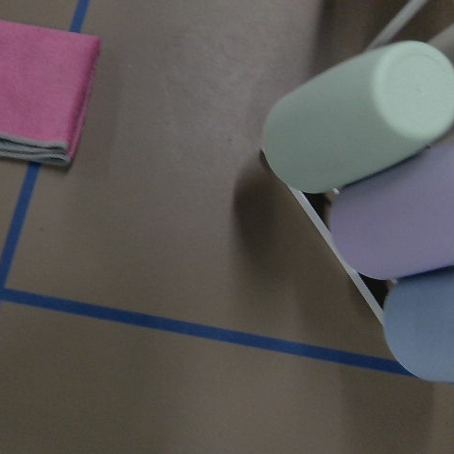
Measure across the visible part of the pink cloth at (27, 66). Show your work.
Real size ≈ 10.1 cm
Edges: (11, 139), (37, 27)
Apparent size = sqrt((37 - 11)^2 + (139 - 27)^2) = 115 px
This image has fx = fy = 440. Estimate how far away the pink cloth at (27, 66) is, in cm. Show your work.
Depth = focal length * real size / apparent size = 440 * 10.1 / 115 = 38.6 cm
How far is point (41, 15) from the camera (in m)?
0.39
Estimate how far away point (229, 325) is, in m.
0.35
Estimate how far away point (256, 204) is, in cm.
36.9
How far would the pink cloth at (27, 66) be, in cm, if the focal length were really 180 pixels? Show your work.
Depth = focal length * real size / apparent size = 180 * 10.1 / 115 = 15.8 cm
